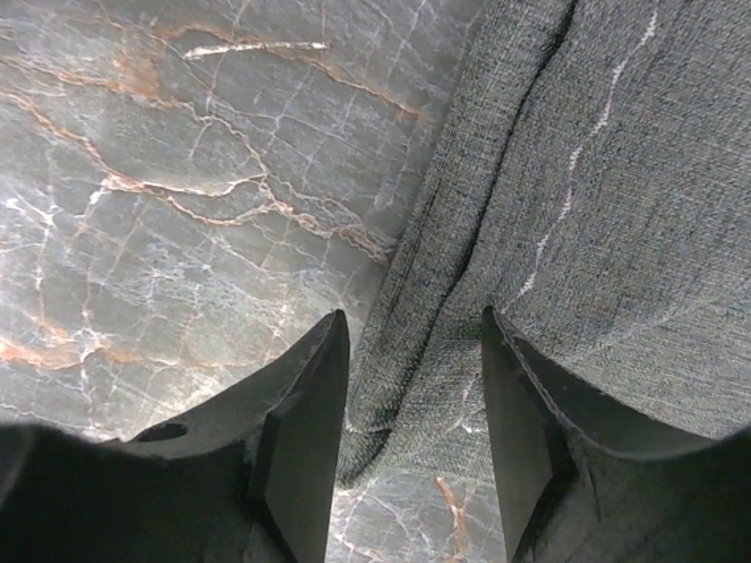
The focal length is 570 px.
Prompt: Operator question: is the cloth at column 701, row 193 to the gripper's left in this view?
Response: no

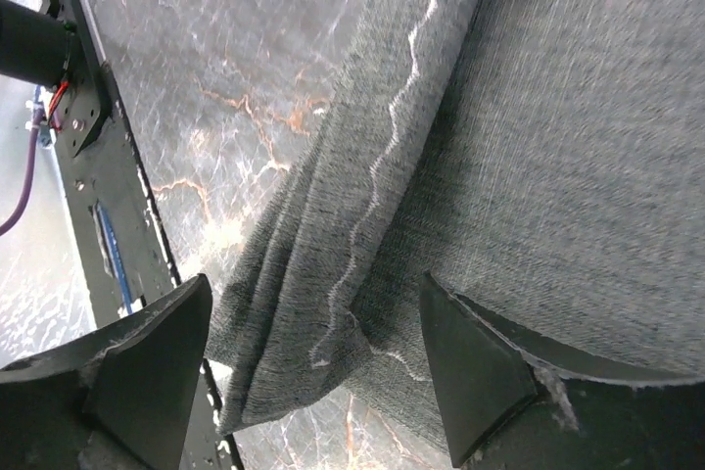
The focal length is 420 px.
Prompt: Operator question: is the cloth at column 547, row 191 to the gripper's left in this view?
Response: no

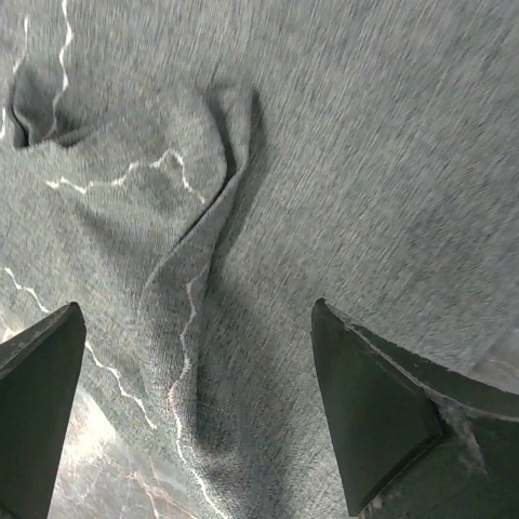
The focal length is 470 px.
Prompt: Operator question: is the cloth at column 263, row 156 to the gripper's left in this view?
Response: no

